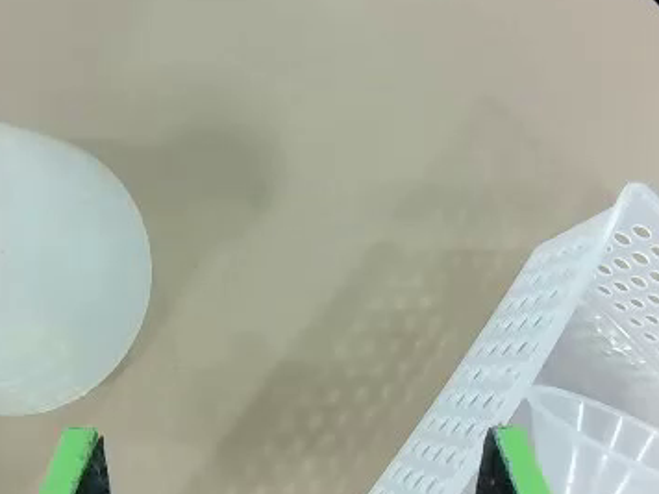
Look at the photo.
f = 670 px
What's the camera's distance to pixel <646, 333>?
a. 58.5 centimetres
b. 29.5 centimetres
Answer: b.
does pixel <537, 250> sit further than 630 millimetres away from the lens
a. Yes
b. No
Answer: b.
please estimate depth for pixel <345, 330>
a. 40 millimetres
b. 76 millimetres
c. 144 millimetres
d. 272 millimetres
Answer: d.
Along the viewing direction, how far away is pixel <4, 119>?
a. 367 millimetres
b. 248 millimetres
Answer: b.
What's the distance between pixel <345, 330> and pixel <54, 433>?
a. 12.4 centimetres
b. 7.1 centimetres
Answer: a.
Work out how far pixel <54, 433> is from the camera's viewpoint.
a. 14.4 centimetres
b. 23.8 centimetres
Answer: b.
